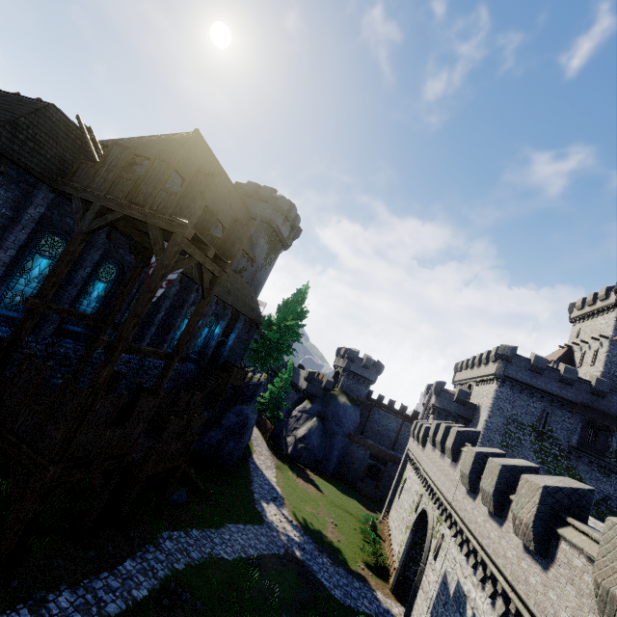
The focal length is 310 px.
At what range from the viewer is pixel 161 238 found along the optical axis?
33.9 feet

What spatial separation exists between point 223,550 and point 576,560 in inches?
622

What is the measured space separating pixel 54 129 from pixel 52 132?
237 millimetres

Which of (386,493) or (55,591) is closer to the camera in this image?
(55,591)

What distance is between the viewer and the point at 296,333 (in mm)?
37844

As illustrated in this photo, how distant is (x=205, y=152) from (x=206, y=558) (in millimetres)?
27998

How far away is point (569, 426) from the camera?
33031 millimetres

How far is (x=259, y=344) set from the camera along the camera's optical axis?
31109 millimetres

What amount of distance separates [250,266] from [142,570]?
2764 centimetres

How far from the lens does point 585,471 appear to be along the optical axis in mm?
31719

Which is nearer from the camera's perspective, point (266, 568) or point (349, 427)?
point (266, 568)

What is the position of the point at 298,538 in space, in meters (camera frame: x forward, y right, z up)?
(23.22, -0.76, -17.31)

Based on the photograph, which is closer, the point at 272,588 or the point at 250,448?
the point at 272,588

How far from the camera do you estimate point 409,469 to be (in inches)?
1275

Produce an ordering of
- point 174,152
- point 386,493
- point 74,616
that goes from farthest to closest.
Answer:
point 386,493 > point 174,152 > point 74,616

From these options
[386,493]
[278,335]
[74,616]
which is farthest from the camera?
[386,493]

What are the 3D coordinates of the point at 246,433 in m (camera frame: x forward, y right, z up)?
(29.78, -6.00, -12.05)

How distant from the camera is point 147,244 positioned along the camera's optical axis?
13727 mm

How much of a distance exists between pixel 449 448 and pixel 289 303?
20334 mm

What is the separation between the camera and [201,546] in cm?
1571

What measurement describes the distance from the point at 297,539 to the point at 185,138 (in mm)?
31675

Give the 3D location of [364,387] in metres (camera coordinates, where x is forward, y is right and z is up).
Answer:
(50.62, 9.25, -12.89)

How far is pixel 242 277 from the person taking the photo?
105 feet
